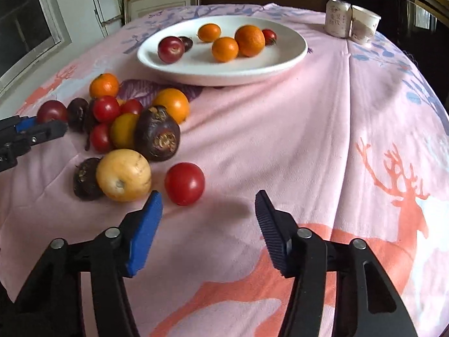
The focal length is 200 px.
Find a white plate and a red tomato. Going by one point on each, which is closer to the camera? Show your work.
White plate: pixel (201, 74), depth ≈ 18.9 cm
Red tomato: pixel (184, 178), depth ≈ 12.6 cm
Depths: 12.6 < 18.9
Closer: red tomato
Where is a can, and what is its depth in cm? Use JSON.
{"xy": [338, 19], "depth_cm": 30.8}
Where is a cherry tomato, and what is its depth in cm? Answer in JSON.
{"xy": [131, 106], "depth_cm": 19.2}
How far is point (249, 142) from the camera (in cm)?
17.5
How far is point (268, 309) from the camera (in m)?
0.08
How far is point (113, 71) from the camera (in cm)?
31.6
